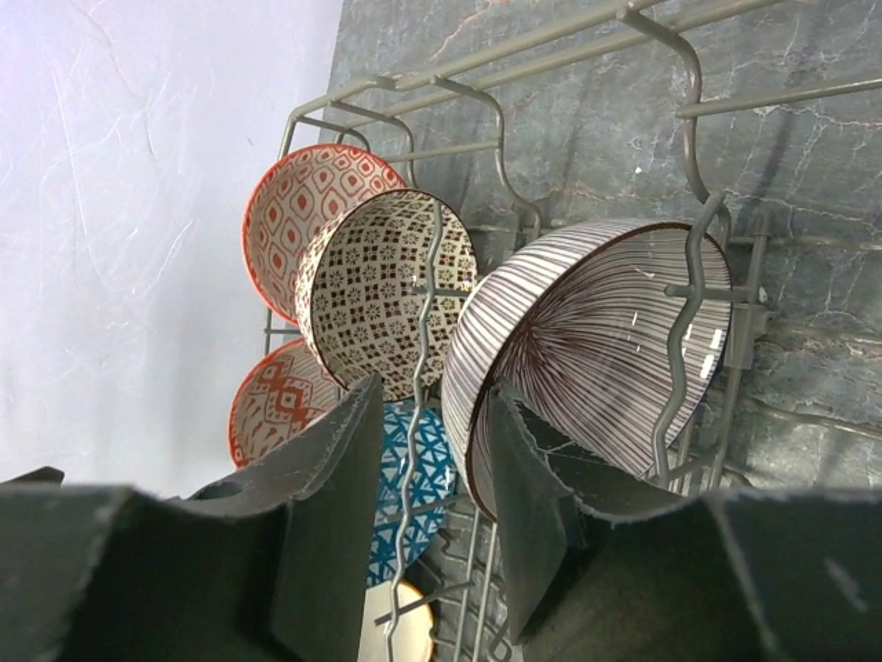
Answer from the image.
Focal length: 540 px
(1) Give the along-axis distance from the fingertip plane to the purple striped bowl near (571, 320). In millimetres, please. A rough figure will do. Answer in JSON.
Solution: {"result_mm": 58}
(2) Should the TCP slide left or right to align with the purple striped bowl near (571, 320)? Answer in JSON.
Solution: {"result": "right"}
